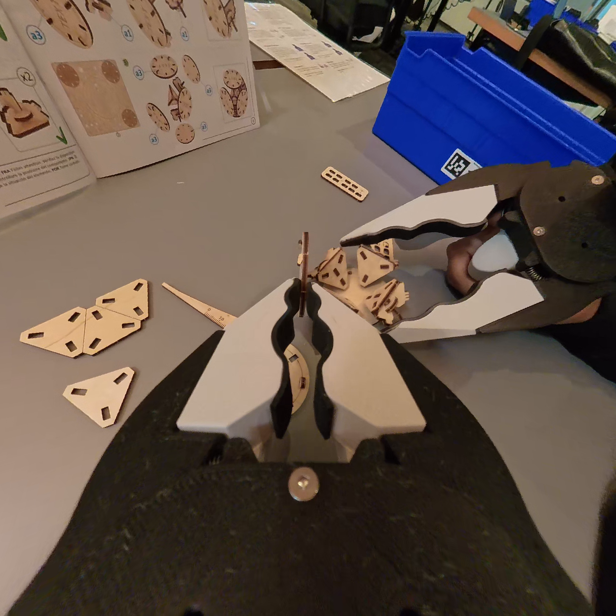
The point at [517, 400] is at a depth of 8.5 inches.
Going straight from the point at [517, 400] to the point at [143, 16] covers 15.8 inches.
Between the point at [108, 288] and the point at [416, 116], the nearer to the camera turns out to be the point at [108, 288].
Of the point at [143, 16] and the point at [230, 472], the one nearer the lens is the point at [230, 472].
The picture puts the point at [77, 22] at a depth of 6.0 inches.
The camera is separated from the point at [202, 26] by 8.2 inches.
